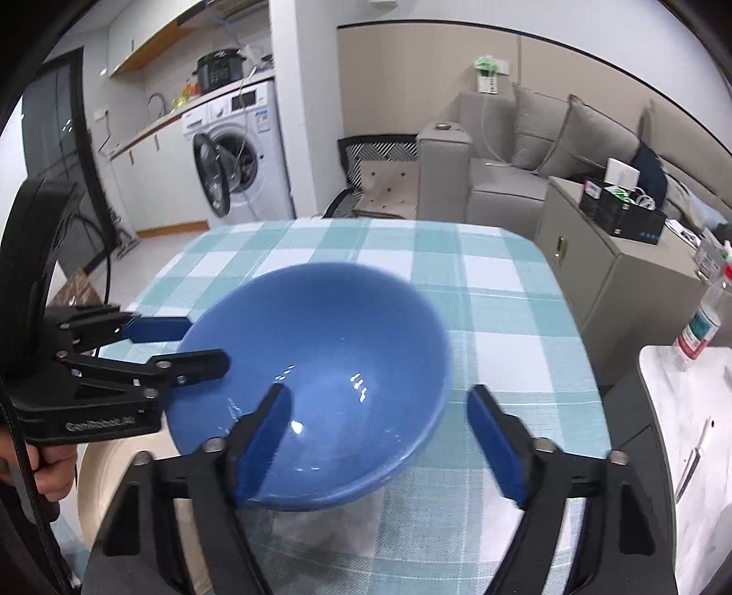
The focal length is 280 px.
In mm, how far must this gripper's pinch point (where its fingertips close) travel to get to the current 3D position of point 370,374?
71

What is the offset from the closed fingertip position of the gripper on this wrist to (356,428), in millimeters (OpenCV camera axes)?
(-17, 40, 53)

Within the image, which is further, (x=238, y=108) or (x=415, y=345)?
(x=238, y=108)

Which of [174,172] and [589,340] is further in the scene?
[174,172]

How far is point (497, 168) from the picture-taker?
3.567 ft

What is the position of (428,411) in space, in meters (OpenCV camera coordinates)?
(0.023, 0.044, 0.125)

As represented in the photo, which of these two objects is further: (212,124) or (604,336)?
(212,124)

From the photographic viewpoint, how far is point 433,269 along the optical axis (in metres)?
0.369

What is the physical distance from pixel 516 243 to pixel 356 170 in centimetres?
150.2

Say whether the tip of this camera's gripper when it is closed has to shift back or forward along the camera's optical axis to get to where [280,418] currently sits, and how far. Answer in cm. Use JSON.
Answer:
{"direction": "back", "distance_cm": 3.3}

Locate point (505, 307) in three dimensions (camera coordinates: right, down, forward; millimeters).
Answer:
(149, -12, 310)

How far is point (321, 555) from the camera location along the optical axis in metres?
0.141

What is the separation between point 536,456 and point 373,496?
152 mm

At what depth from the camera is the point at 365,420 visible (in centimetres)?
18.4

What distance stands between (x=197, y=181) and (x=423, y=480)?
1.926 meters

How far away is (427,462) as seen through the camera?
193 mm

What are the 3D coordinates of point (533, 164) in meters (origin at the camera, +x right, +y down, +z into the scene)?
(0.758, -0.751, 1.079)

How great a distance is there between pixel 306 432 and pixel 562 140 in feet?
4.370

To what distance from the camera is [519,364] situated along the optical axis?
0.252 meters

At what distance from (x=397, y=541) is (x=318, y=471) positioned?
0.254 ft

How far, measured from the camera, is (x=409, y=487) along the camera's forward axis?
0.180 metres

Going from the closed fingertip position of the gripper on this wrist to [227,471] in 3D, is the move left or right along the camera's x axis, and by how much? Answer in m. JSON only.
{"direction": "left", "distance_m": 0.044}

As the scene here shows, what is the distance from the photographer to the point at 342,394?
7.91 inches

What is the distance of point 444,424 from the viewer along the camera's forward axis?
8.48 inches

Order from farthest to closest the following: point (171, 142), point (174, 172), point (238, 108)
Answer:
point (174, 172) → point (171, 142) → point (238, 108)

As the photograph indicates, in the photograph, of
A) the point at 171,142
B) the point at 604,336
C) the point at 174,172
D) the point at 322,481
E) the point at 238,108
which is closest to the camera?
the point at 322,481

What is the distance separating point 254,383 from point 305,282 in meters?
0.085
